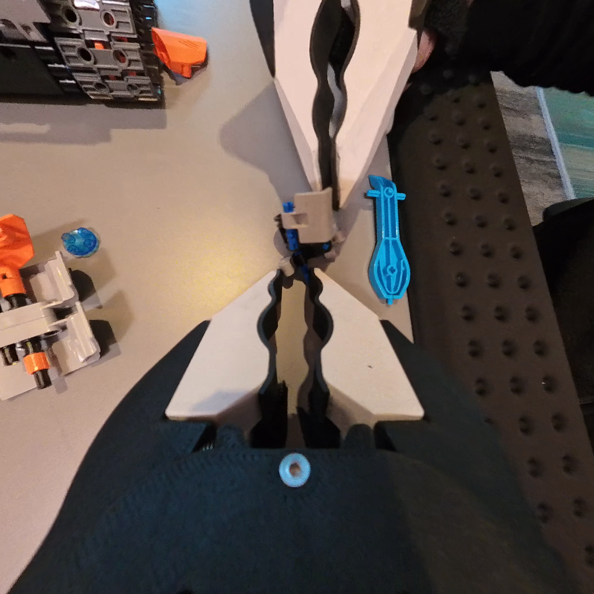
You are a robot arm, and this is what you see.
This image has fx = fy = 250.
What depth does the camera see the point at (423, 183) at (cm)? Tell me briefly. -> The depth is 17.5cm.
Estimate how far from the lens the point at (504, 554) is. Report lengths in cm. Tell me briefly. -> 3.9cm or so.
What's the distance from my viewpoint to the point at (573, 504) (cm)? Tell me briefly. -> 13.7cm, roughly.
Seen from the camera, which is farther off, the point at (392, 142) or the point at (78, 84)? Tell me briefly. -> The point at (392, 142), it's more distant.
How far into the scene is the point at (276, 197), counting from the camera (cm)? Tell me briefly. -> Maybe 17.1cm.
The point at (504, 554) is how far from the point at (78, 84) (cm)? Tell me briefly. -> Approximately 25.2cm.
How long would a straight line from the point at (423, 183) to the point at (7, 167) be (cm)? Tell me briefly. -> My estimate is 25.6cm.
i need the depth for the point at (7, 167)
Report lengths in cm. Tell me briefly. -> Depth: 14.3cm.
